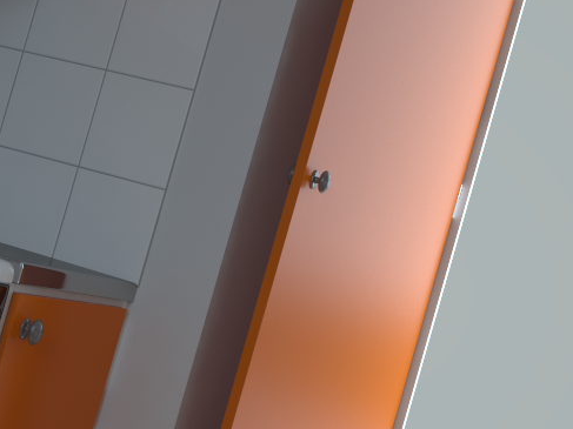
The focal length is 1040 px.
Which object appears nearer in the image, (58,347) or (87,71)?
(58,347)

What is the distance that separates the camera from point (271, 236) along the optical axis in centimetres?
202

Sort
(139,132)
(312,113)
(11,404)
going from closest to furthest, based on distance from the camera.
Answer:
(11,404) < (312,113) < (139,132)

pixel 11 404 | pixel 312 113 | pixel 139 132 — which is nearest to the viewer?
pixel 11 404

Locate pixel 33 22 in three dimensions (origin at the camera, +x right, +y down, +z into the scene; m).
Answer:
(-0.48, -0.36, 2.04)

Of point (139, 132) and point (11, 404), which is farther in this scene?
point (139, 132)

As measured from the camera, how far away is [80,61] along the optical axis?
1988 millimetres

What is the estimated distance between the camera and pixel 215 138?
188 cm

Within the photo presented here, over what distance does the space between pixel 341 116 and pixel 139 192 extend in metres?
0.39

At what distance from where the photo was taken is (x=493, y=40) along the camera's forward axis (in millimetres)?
2549

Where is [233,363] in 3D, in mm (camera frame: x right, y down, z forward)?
(-102, 288, 1998)

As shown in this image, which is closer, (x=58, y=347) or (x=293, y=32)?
(x=58, y=347)

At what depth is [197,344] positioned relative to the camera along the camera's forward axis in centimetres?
183

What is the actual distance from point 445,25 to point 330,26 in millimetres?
321

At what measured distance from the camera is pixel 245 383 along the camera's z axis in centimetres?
178

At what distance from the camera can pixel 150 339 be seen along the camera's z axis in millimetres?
1861

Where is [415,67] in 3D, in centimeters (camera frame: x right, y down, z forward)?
(26, -30, 214)

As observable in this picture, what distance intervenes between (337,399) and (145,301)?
52cm

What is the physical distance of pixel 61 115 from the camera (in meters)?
1.98

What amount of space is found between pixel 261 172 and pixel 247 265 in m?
0.18

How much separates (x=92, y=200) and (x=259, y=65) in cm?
40

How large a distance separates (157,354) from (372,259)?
541mm

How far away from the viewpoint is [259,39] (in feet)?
6.16
